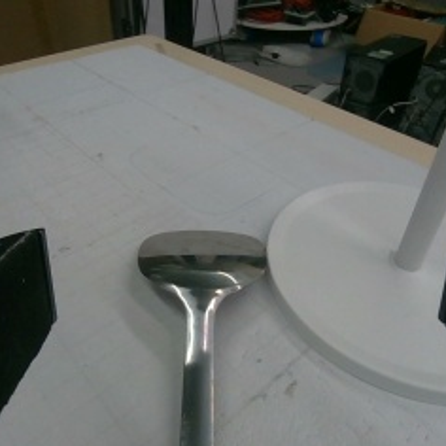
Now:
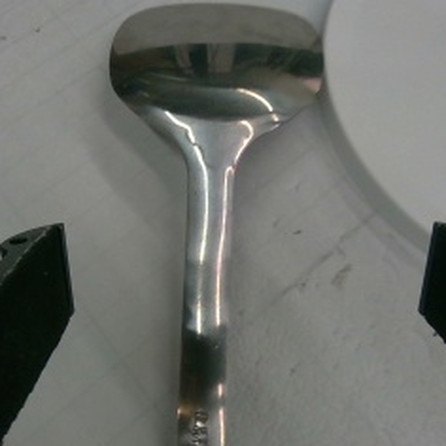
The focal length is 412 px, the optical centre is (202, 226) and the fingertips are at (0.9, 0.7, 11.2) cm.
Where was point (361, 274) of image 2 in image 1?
[305, 387]
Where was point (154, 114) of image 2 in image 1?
[164, 285]
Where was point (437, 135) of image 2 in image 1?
[342, 299]
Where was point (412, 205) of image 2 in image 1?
[333, 340]
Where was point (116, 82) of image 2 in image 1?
[141, 268]
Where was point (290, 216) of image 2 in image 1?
[253, 350]
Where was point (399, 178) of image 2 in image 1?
[321, 323]
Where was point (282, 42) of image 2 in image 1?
[242, 250]
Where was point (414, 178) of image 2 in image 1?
[331, 323]
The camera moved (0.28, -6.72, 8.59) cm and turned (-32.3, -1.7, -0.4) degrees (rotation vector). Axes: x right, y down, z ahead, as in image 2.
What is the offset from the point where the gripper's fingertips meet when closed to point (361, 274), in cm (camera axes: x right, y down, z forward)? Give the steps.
Same point in image 1: (305, 387)
Lens distortion: small
Without the rotation = (305, 387) rotated by (32.3, 1.7, 0.4) degrees = (312, 147)
Shift in y = 147 − 274 = -127 px
Pixels from centre = 147 − 226 = -79 px
Depth = (focal length × move down − pixels from centre × move ahead) ÷ shift = (412 × (-6.72) − (-79) × 8.59) ÷ (-127) = (-2768.64 − (-678.61)) ÷ (-127) = -2090.03 ÷ (-127) = 16.5 cm
Right of the camera = (x − centre x) × depth ÷ focal length = (361 − 202) × 16.5 ÷ 412 = 6.4 cm
Down from the camera = (y − centre y) × depth ÷ focal length = (274 − 226) × 16.5 ÷ 412 = 1.9 cm
From the fingertips = (right, down, depth) − fingertips = (6.4, 1.9, 16.5) − (0.9, 0.7, 11.2) = (5.5, 1.2, 5.3) cm
Between the fingers? no
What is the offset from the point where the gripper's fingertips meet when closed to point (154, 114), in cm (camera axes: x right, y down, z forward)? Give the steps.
Same point in image 1: (164, 285)
Lens distortion: small
Without the rotation = (164, 285) rotated by (32.3, 1.7, 0.4) degrees = (174, 41)
Shift in y = 41 − 114 = -73 px
Pixels from centre = 41 − 226 = -185 px
Depth = (focal length × move down − pixels from centre × move ahead) ÷ shift = (412 × (-6.72) − (-185) × 8.59) ÷ (-73) = (-2768.64 − (-1589.15)) ÷ (-73) = -1179.49 ÷ (-73) = 16.2 cm
Right of the camera = (x − centre x) × depth ÷ focal length = (154 − 202) × 16.2 ÷ 412 = -1.9 cm
Down from the camera = (y − centre y) × depth ÷ focal length = (114 − 226) × 16.2 ÷ 412 = -4.4 cm
From the fingertips = (right, down, depth) − fingertips = (-1.9, -4.4, 16.2) − (0.9, 0.7, 11.2) = (-2.8, -5.1, 5.0) cm
Between the fingers? no
